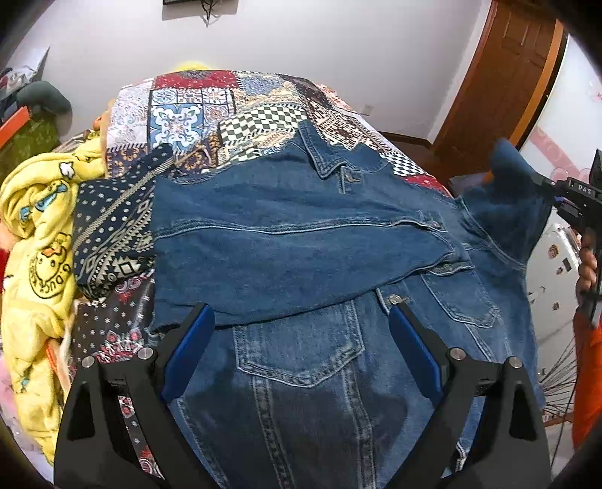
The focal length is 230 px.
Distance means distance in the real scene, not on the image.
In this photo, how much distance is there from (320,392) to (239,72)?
2.560 ft

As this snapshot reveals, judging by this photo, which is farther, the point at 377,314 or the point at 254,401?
the point at 377,314

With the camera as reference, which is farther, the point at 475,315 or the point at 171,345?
the point at 475,315

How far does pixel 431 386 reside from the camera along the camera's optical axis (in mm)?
60

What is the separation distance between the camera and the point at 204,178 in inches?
11.52

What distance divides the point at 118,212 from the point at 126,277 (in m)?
0.115

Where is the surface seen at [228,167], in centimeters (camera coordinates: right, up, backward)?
(-10.2, 10.7, -30.4)

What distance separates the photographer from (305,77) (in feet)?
3.946

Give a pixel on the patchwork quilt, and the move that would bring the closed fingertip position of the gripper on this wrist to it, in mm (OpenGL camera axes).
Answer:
[210, 108], offset (-219, 361, -330)

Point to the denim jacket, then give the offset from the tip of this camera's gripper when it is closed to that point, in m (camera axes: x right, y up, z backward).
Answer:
[301, 240], offset (0.000, 0.038, -0.125)

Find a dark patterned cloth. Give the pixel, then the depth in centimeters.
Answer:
[112, 233], 24.1 centimeters

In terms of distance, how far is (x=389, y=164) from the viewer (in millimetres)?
390

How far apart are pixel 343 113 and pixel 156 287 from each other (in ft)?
2.227

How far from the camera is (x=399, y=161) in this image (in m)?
0.507

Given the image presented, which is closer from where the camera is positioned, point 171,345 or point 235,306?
point 171,345

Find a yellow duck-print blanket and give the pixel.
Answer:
[36, 240]

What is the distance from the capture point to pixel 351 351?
17.9 cm

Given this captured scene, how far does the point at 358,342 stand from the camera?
0.185 metres

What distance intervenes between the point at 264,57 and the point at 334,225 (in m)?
1.317

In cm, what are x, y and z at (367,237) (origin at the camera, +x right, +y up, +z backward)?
(8.2, 0.8, -28.0)

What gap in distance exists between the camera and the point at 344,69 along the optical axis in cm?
120.0
